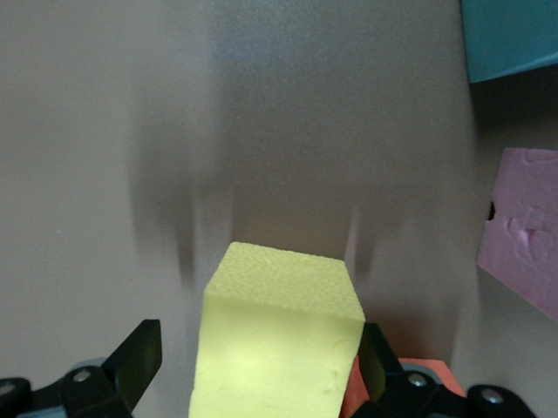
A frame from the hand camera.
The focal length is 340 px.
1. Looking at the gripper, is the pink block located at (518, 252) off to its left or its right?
For the pink block located at (518, 252), it's right.
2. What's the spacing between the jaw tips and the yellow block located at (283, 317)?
Estimated at 5 cm.
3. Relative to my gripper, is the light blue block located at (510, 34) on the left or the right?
Right, judging by the image.
